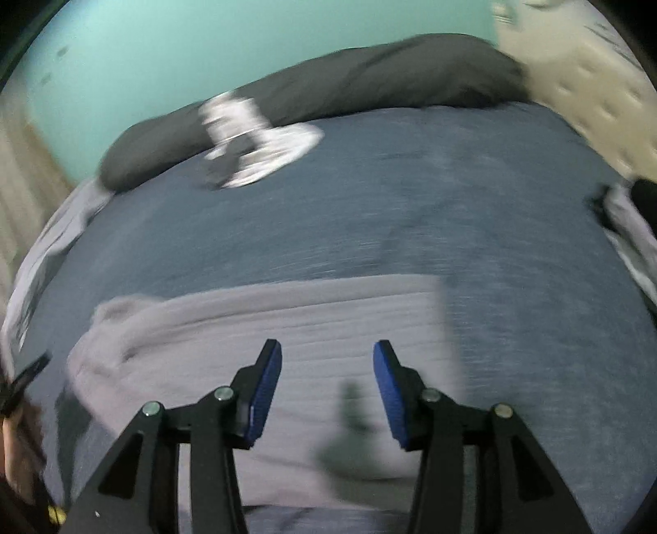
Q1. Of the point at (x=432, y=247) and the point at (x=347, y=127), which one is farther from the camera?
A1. The point at (x=347, y=127).

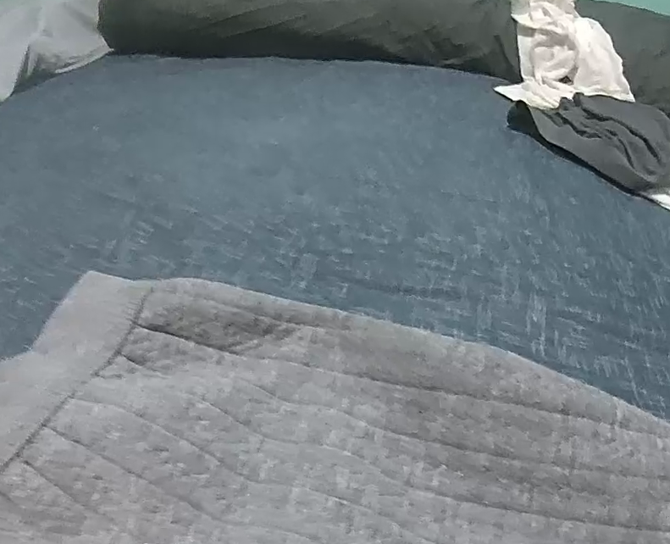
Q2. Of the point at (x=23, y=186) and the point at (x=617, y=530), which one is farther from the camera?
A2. The point at (x=23, y=186).

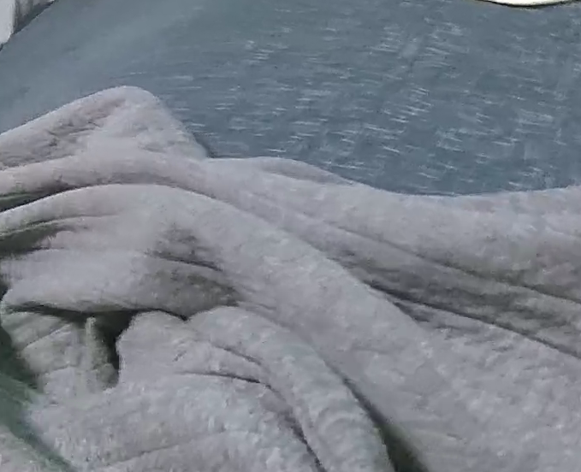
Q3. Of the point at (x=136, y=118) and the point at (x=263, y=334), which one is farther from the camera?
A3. The point at (x=136, y=118).

